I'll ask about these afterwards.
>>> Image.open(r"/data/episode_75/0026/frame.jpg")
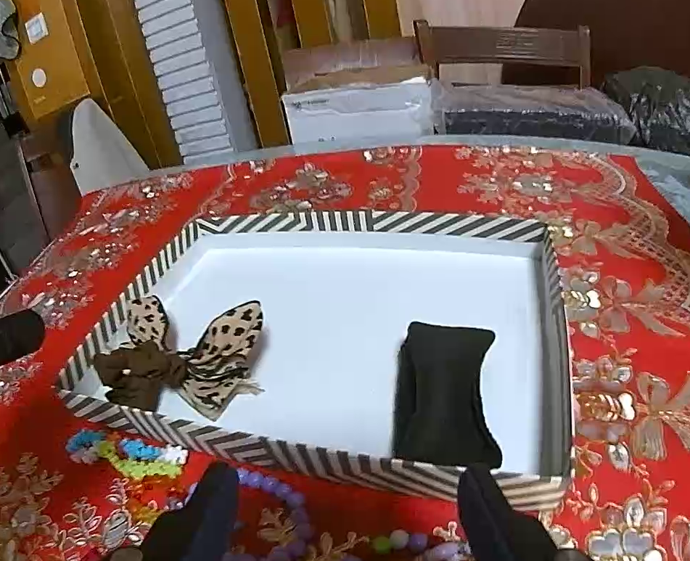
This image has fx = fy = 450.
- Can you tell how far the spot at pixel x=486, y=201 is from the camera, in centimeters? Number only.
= 45.1
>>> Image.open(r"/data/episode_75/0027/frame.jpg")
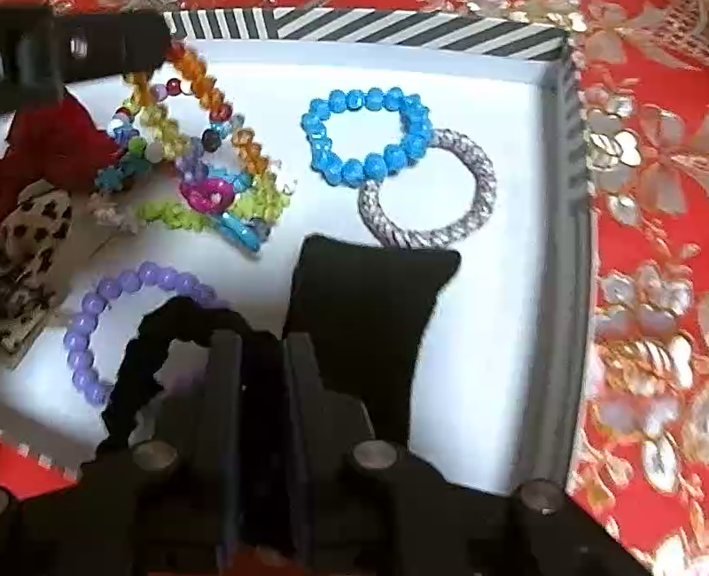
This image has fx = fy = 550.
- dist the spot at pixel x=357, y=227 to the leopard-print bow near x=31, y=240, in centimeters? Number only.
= 13.1
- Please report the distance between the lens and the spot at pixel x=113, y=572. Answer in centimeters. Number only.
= 5.7
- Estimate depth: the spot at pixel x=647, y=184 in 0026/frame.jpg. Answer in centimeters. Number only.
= 45.0
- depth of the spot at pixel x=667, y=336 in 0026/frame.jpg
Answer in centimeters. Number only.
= 25.9
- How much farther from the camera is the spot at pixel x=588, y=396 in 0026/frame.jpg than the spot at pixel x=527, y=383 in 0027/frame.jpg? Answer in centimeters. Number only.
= 5.6
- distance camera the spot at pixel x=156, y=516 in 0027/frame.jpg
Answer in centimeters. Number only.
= 7.2
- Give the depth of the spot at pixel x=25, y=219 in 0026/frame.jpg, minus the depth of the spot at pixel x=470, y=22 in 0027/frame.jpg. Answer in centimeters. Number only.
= 198.9
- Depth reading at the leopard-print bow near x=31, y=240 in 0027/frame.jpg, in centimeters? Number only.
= 18.7
